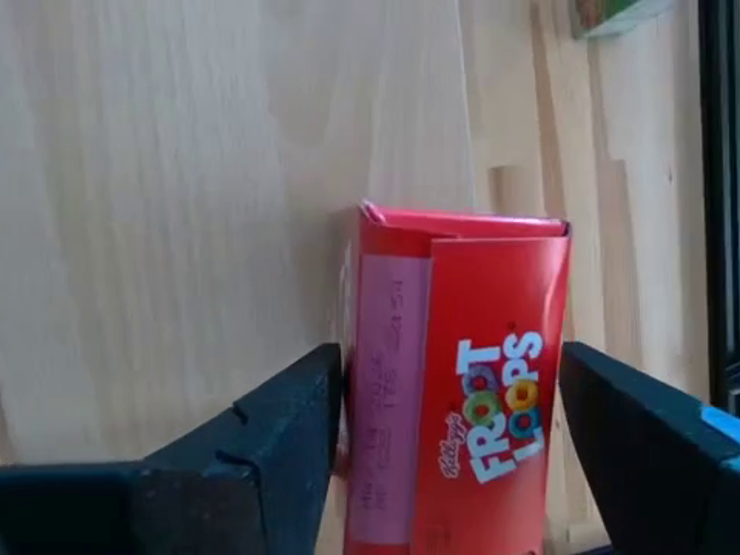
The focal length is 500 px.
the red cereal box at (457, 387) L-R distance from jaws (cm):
left: 0.2
